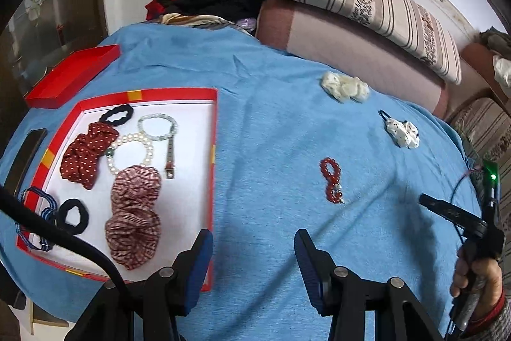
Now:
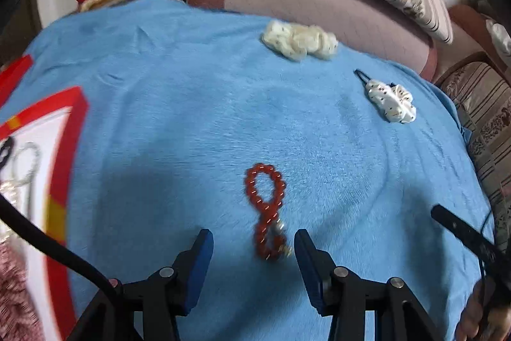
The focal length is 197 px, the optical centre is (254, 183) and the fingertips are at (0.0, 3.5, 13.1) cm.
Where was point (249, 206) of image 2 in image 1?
[324, 177]
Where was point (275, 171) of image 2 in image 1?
[335, 162]
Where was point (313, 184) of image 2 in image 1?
[353, 173]
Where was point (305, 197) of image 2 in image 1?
[349, 179]
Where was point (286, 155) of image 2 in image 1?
[339, 156]
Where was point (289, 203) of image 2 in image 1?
[342, 180]
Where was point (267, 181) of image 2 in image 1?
[331, 167]
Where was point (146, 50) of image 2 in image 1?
[244, 76]
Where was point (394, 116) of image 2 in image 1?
[403, 143]
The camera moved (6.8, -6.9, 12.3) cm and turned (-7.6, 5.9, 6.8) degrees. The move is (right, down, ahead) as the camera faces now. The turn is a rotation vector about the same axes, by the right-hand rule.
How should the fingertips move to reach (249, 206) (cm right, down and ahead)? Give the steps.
Match in image 1: (324, 177)
Lens distortion: small
Corrected for the turn = (324, 177) rotated by (7.6, -5.9, -6.8) degrees = (300, 144)
Disparity in y = 144 − 206 = -62 px
Pixels from centre = 144 − 183 = -39 px
Depth = (focal length × move down − pixels from centre × move ahead) / disparity = (197 × (-6.9) − (-39) × 12.3) / (-62) = (-1359.3 − (-479.7)) / (-62) = -879.6 / (-62) = 14.2 cm
Right of the camera = (x − centre x) × depth / focal length = (249 − 254) × 14.2 / 197 = -0.4 cm
Down from the camera = (y − centre y) × depth / focal length = (206 − 183) × 14.2 / 197 = 1.7 cm
Offset = (right, down, depth) − fingertips = (-0.4, 1.7, 14.2) − (0.0, 3.5, 13.1) = (-0.4, -1.8, 1.1) cm
Would the fingertips close on that exact spot? no
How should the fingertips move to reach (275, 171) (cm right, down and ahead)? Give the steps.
Match in image 1: (335, 162)
Lens distortion: small
Corrected for the turn = (335, 162) rotated by (7.6, -5.9, -6.8) degrees = (309, 128)
Disparity in y = 128 − 171 = -43 px
Pixels from centre = 128 − 183 = -55 px
Depth = (focal length × move down − pixels from centre × move ahead) / disparity = (197 × (-6.9) − (-55) × 12.3) / (-43) = (-1359.3 − (-676.5)) / (-43) = -682.8 / (-43) = 15.9 cm
Right of the camera = (x − centre x) × depth / focal length = (275 − 254) × 15.9 / 197 = 1.7 cm
Down from the camera = (y − centre y) × depth / focal length = (171 − 183) × 15.9 / 197 = -1.0 cm
Offset = (right, down, depth) − fingertips = (1.7, -1.0, 15.9) − (0.0, 3.5, 13.1) = (1.7, -4.5, 2.8) cm
Would the fingertips close on that exact spot? no
